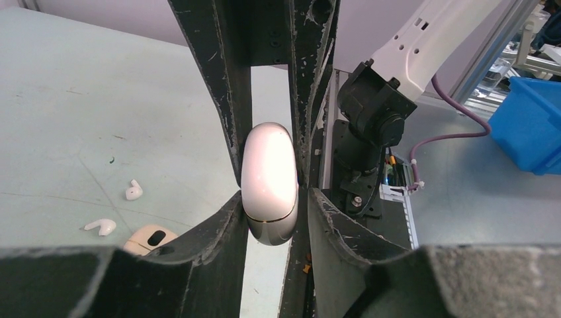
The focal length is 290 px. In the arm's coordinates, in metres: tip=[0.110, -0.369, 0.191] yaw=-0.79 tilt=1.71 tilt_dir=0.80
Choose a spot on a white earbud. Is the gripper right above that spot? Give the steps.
White earbud: pixel (108, 225)
Spot straight below the gripper: (277, 193)
Offset right in the picture: about -0.158 m
Offset up in the picture: about 0.076 m (measured in the arm's xy plane; from this camera angle, the point appears below the landing spot)
Picture right, in the arm's axes = (cos(yaw), sin(yaw)) = (cos(-0.79), sin(-0.79)) = (0.704, -0.710)
Picture up, in the arm's axes = (-sin(yaw), cos(yaw)) = (0.710, 0.704)
Move = offset right * picture right + offset up * picture up = -0.158 * (0.704, -0.710) + 0.076 * (0.710, 0.704) = (-0.057, 0.166) m
Goal = tip + move = (0.110, -0.369) + (-0.057, 0.166) = (0.053, -0.203) m
Distance to move = sqrt((-0.057)^2 + 0.166^2) = 0.176 m
Lined up (within 0.02 m)? 0.176 >= 0.02, so no
